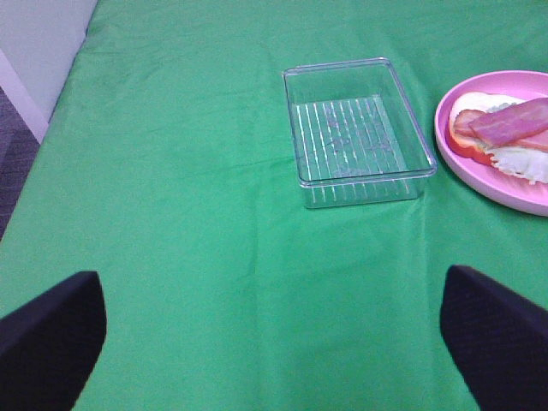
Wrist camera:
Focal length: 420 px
> I'm aiming for the plate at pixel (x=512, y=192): left or right from here?
Right.
> Compared with the jaws, is the bacon at pixel (x=524, y=120) on the left or the right?
Right.
> how far forward along the tool axis is the plate relative to the finger tips
A rough figure will do. Don't use digits.
Two hundred ninety-four millimetres.
> Please say distance from gripper finger tip until the sandwich. A rough figure will do. Don't use digits.
Four hundred sixteen millimetres.
> Would the hand remain short of the bacon at pixel (x=524, y=120) following a 440 millimetres forward move along its axis?
Nope.
